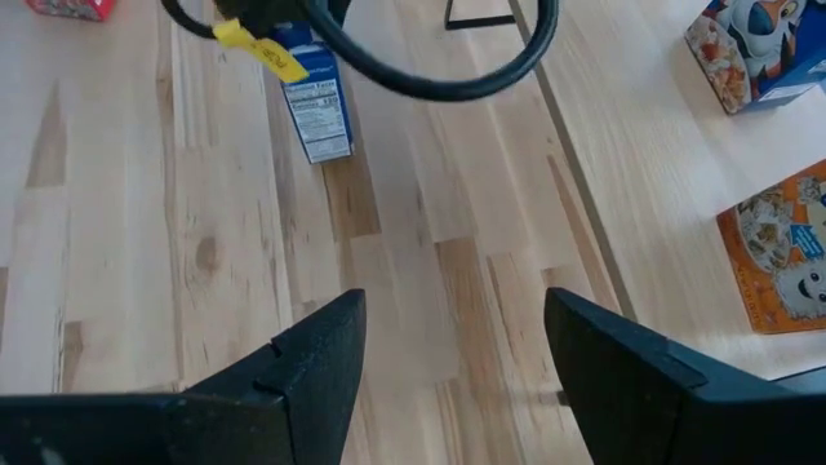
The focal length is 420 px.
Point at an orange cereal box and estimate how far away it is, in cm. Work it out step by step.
Position in the image: (772, 227)
Edge pixels: (771, 187), (771, 332)
Apparent span = 332 − 187 = 145 px
True span ≈ 7.6 cm
Depth = focal length × true span / apparent span = 420 × 7.6 / 145 = 22.0 cm
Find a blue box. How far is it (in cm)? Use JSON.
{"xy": [755, 39], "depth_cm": 24.9}
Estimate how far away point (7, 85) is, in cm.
40.0
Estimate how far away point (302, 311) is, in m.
0.356
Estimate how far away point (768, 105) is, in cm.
27.1
